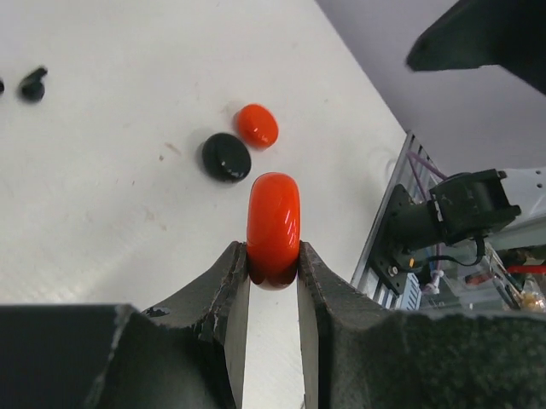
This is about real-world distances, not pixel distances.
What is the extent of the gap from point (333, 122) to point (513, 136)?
0.41m

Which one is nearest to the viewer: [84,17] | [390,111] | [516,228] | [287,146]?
[84,17]

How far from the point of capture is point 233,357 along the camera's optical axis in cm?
9.3

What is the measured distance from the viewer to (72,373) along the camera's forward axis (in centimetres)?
3.0

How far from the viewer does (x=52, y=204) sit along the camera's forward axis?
211 mm

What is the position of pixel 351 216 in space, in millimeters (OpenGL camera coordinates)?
(102, -12, -436)

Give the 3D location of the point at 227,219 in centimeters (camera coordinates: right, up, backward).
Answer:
(-4.1, -1.0, -30.0)

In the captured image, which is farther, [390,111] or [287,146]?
[390,111]

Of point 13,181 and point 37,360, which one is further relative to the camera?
point 13,181

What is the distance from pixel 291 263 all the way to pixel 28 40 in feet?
0.84

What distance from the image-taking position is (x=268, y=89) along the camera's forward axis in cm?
41.2

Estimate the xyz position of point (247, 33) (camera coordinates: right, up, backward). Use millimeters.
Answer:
(-33, 223, -426)

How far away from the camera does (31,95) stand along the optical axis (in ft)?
0.72

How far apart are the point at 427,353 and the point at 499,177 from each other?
443mm

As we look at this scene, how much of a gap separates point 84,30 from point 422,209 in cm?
42.6

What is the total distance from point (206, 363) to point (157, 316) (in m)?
0.02

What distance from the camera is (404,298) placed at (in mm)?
457

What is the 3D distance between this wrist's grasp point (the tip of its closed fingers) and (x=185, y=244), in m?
0.14

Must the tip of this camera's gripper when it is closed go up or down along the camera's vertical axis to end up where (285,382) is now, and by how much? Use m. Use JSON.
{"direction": "down", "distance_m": 0.129}

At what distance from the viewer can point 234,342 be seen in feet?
0.31

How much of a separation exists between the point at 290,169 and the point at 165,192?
0.530ft

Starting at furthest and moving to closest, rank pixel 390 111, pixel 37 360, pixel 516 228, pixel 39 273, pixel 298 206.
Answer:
pixel 516 228 > pixel 390 111 > pixel 39 273 > pixel 298 206 > pixel 37 360

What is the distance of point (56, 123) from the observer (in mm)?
230

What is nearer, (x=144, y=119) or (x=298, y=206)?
(x=298, y=206)

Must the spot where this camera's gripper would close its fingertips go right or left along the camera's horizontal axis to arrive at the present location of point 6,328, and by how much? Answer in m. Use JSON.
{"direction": "left", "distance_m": 0.027}

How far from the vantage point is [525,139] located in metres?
0.64

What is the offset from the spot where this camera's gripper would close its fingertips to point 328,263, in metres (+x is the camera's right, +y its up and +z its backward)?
(0.061, -0.044, -0.222)
